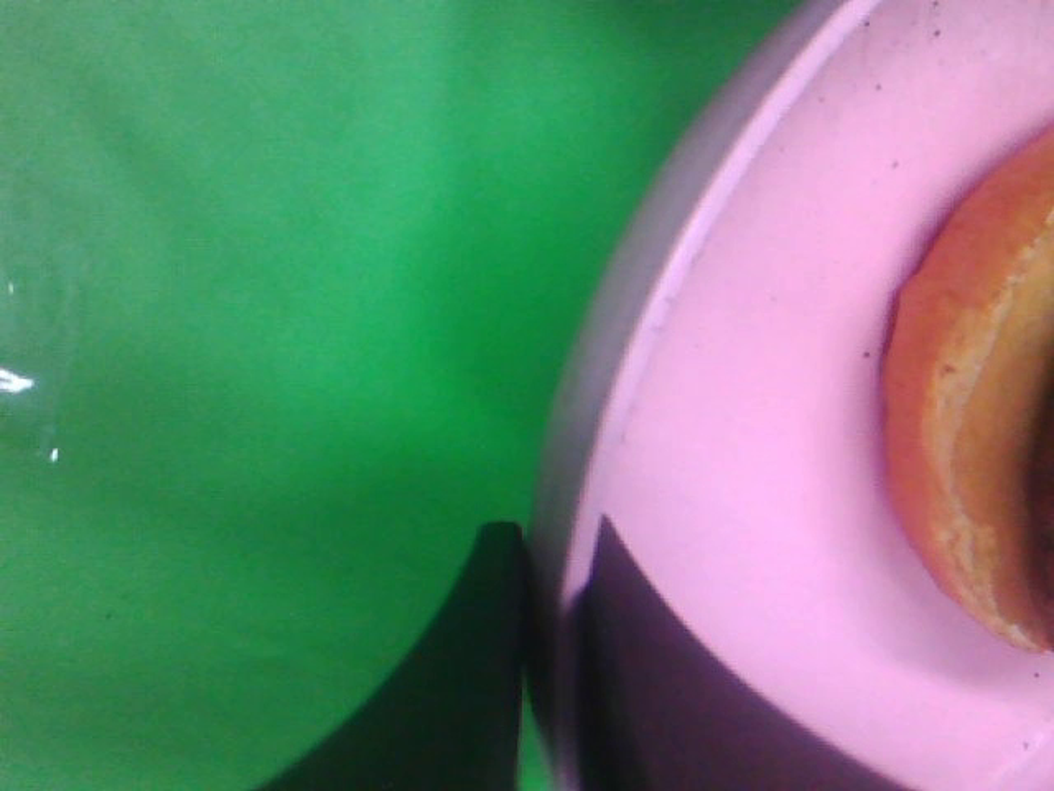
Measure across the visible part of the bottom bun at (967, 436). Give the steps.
Physical size: about 7.0 cm
Edge pixels: (967, 193), (967, 610)
Size in the image = 610 - 193 = 417 px
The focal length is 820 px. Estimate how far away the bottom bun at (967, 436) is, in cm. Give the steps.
Distance from the camera = focal length * physical size / size in the image = 820 * 7.0 / 417 = 13.8 cm
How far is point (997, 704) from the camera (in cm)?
15.8
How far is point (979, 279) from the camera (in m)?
0.126
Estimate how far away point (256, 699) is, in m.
0.211
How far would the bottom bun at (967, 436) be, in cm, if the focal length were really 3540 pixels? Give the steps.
Distance from the camera = focal length * physical size / size in the image = 3540 * 7.0 / 417 = 59.4 cm
